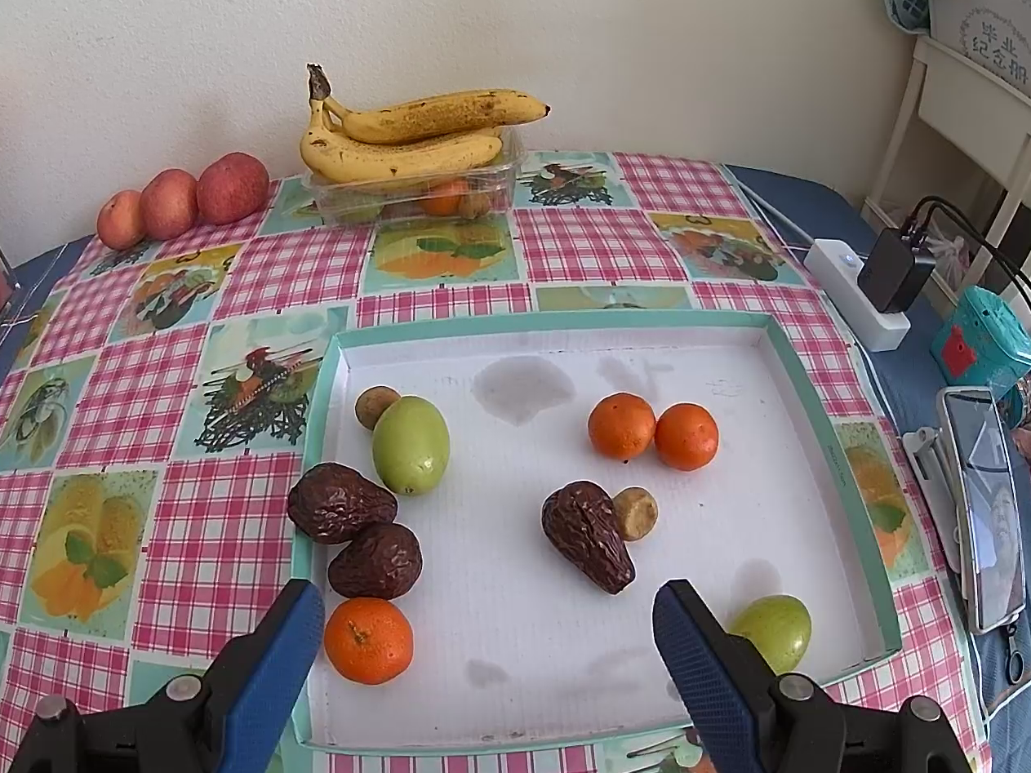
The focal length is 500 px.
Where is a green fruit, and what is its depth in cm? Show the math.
Pixel: (412, 442)
Edges: (411, 396), (411, 494)
Span in pixels = 494 − 396 = 98 px
True span ≈ 4.9 cm
Depth = focal length × true span / span in pixels = 500 × 4.9 / 98 = 25.0 cm
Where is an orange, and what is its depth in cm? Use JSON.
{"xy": [366, 634], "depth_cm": 19.0}
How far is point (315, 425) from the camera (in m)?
0.257
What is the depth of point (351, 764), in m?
0.187
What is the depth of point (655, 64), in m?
0.382
